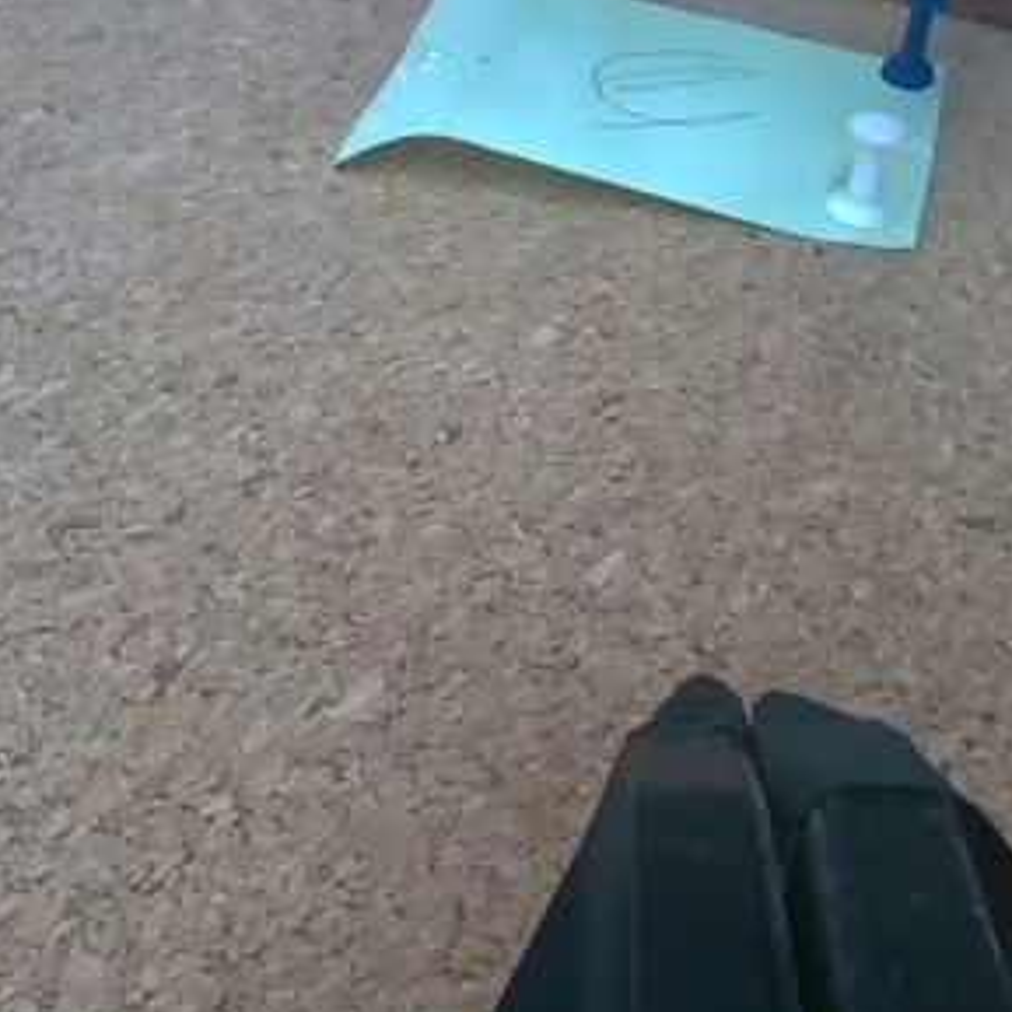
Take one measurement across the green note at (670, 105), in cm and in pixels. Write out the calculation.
True size ≈ 7.2 cm
Endpoints: (402, 63), (934, 148)
Size in the image = √((934 - 402)² + (148 - 63)²) = 539 px
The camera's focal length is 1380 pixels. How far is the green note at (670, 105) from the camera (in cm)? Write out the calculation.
Depth = focal length × true size / size in the image = 1380 × 7.2 / 539 = 18.4 cm
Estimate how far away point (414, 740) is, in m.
0.111
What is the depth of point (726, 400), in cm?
14.1
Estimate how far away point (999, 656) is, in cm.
11.8
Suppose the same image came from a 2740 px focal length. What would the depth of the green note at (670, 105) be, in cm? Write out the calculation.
Depth = focal length × true size / size in the image = 2740 × 7.2 / 539 = 36.6 cm
